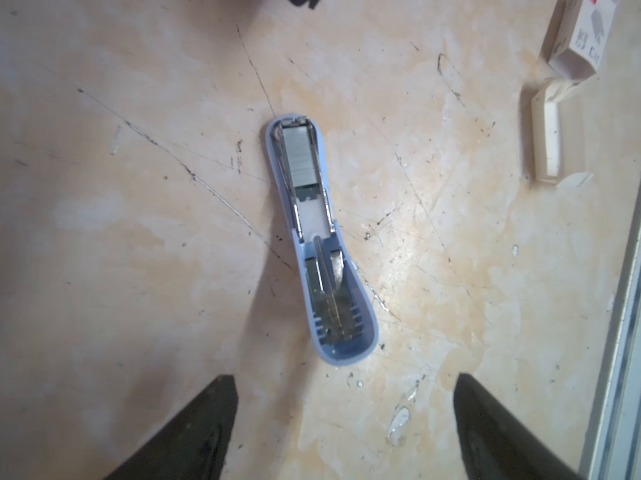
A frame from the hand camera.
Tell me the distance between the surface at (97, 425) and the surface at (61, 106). 0.129 m
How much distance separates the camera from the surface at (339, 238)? 0.134 m
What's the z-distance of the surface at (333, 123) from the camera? 0.148 m
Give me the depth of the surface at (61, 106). 0.125 m
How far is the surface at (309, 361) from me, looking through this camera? 0.145 m
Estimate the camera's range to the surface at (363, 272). 0.151 m
